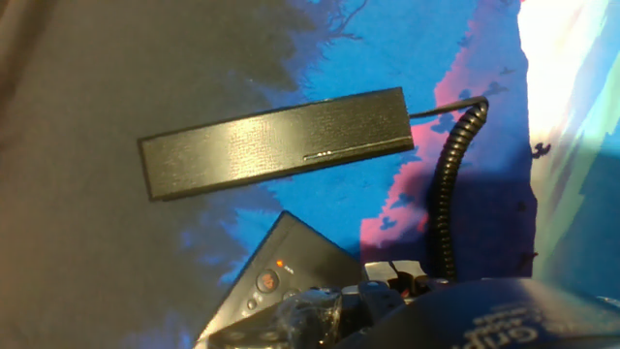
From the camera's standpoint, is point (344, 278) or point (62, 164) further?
point (62, 164)

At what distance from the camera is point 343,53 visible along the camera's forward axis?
330 millimetres

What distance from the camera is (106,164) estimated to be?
333 mm

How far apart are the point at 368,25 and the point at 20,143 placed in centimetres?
27.8

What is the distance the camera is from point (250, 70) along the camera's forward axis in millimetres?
332

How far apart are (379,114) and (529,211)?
0.133m

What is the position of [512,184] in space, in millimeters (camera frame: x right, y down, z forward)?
(145, 5, 324)

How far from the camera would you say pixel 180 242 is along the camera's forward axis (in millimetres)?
331

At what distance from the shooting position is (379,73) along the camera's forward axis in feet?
1.080

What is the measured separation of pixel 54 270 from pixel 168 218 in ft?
0.308

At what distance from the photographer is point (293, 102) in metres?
0.331

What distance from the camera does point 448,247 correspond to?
31.3 cm

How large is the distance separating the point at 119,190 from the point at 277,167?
0.128 m

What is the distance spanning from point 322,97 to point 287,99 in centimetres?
2.6

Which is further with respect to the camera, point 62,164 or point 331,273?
point 62,164

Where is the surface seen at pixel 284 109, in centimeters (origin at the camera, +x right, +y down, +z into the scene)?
(-2.2, -4.7, 30.0)

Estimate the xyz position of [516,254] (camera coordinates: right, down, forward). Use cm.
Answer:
(14.7, 5.7, 32.3)

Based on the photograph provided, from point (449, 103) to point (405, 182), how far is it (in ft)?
0.221

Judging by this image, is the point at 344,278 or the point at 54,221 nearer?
the point at 344,278

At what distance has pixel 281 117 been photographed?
299 mm

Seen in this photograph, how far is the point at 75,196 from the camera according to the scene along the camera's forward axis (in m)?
0.333
